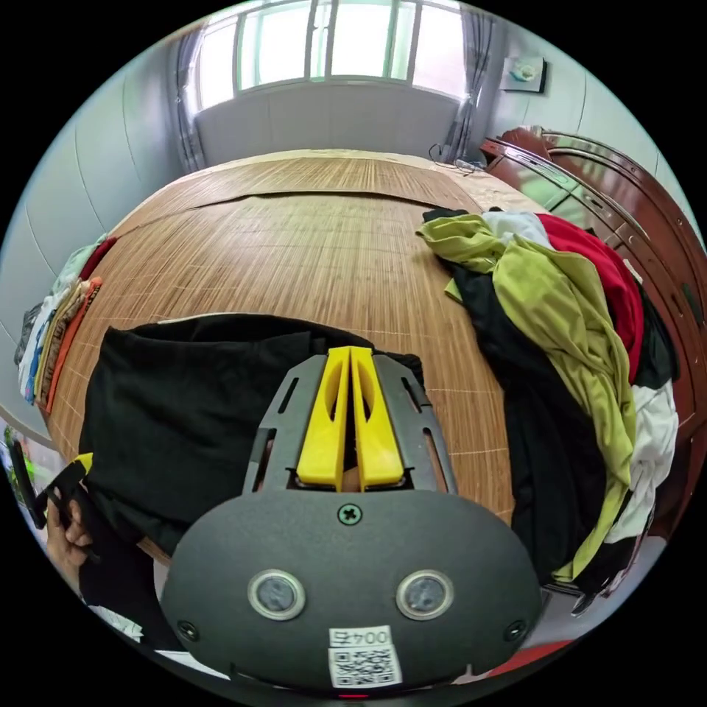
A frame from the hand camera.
Judging from the image, how far is the surface at (x=199, y=449) from the surface at (x=489, y=339) (centimeters)? Number only. -> 38.0
Judging from the image, how far is the surface at (x=283, y=210) from the surface at (x=421, y=338) (centimeters)? Number only. -> 48.8
Judging from the image, how far is the surface at (x=232, y=397) from the surface at (x=336, y=252) (centimeters)? Number only. -> 30.9
